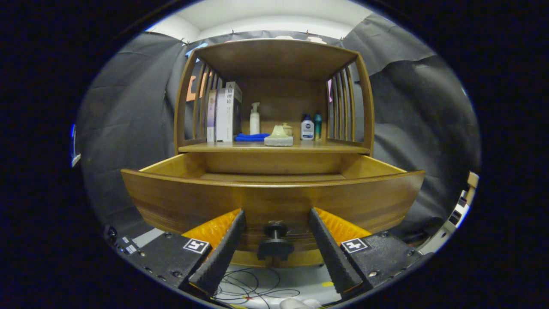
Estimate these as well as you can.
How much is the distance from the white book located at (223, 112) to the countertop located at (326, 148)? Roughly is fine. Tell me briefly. Around 15 in.
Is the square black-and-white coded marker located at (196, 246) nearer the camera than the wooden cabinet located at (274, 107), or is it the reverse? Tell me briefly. The square black-and-white coded marker is the nearer one.
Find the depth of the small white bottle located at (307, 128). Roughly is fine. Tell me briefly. It's 24 in away.
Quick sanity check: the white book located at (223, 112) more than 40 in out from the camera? No.
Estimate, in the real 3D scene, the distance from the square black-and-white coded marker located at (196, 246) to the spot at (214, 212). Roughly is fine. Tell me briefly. The distance is about 3 in.
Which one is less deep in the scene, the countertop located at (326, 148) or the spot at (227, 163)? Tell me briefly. It's the countertop located at (326, 148).
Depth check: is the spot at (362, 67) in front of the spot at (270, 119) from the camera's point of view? Yes.
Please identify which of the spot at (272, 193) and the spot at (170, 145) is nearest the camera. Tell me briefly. It's the spot at (272, 193).
